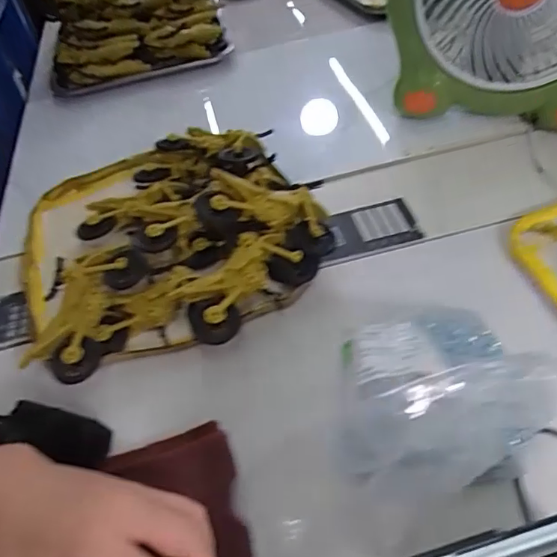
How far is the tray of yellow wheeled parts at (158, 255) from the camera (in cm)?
46.4
